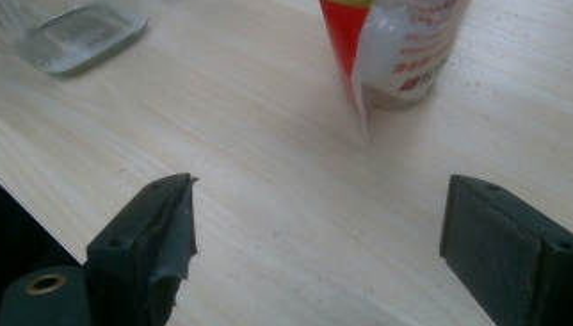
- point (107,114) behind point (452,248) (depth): 0.112 metres
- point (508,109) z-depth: 0.194 metres
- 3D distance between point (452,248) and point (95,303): 0.080 metres
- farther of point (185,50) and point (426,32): point (185,50)
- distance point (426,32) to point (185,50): 0.148 metres
